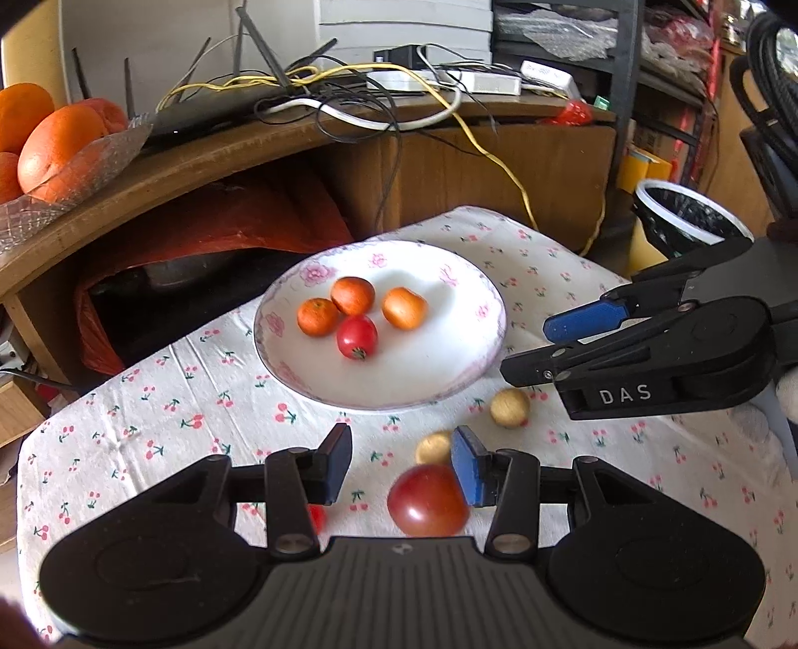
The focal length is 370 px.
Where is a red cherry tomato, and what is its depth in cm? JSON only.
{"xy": [356, 337], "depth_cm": 24.8}
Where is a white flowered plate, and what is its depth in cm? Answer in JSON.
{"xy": [450, 370], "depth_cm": 25.3}
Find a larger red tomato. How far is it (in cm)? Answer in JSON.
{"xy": [428, 500], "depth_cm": 16.0}
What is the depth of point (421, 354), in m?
0.268
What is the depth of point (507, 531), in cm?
6.4
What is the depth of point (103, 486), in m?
0.179
